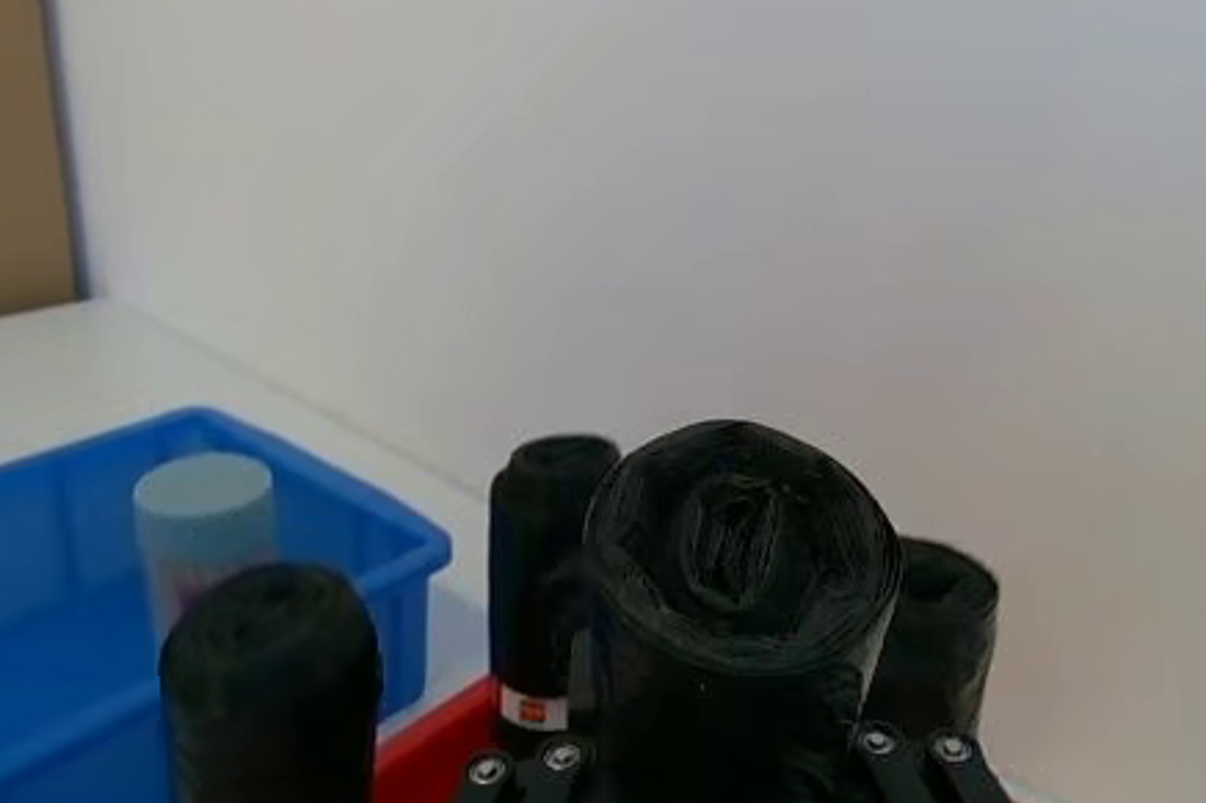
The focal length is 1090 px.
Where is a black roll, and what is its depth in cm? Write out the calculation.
Pixel: (269, 660)
Endpoints: (172, 774), (371, 774)
Span in pixels = 371 - 172 = 199 px
Physical span ≈ 3.8 cm
Distance from the camera = focal length · physical span / span in pixels = 1090 · 3.8 / 199 = 20.8 cm
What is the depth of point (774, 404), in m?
0.45
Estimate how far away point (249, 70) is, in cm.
62.3
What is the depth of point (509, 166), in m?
0.51
